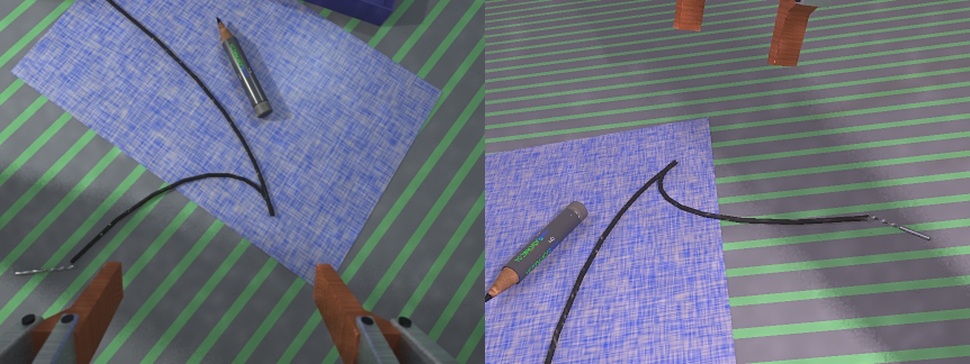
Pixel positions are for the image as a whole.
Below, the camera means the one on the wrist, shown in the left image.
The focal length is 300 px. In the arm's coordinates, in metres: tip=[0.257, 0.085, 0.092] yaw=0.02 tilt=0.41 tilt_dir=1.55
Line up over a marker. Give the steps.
Marker: pixel (245, 72)
Where the gripper would land: (216, 259)
Error right in the image: about 0.023 m
Error up in the image: about 0.174 m
Image right, in the arm's axes = (cos(yaw), sin(yaw)) = (cos(0.02), sin(0.02)) = (1.000, 0.020)
Image up, in the arm's axes = (-sin(yaw), cos(yaw)) = (-0.020, 1.000)
Move = error right * image right + error up * image up = 0.023 * (1.000, 0.020) + 0.174 * (-0.020, 1.000) = (0.020, 0.174) m
Goal = tip + move = (0.257, 0.085) + (0.020, 0.174) = (0.277, 0.259) m
Length of the move = sqrt(0.020^2 + 0.174^2) = 0.175 m
Already lined up (within 0.02 m)? 0.175 >= 0.02, so no
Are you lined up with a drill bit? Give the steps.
Drill bit: pixel (44, 270)
Where the gripper would land: (216, 259)
Error right in the image: about -0.150 m
Error up in the image: about -0.011 m
Image right, in the arm's axes = (cos(yaw), sin(yaw)) = (cos(0.02), sin(0.02)) = (1.000, 0.020)
Image up, in the arm's axes = (-sin(yaw), cos(yaw)) = (-0.020, 1.000)
Move = error right * image right + error up * image up = -0.150 * (1.000, 0.020) + (-0.011) * (-0.020, 1.000) = (-0.150, -0.014) m
Goal = tip + move = (0.257, 0.085) + (-0.150, -0.014) = (0.107, 0.071) m
Length of the move = sqrt((-0.150)^2 + (-0.014)^2) = 0.151 m
Lined up (within 0.02 m)? 0.151 >= 0.02, so no
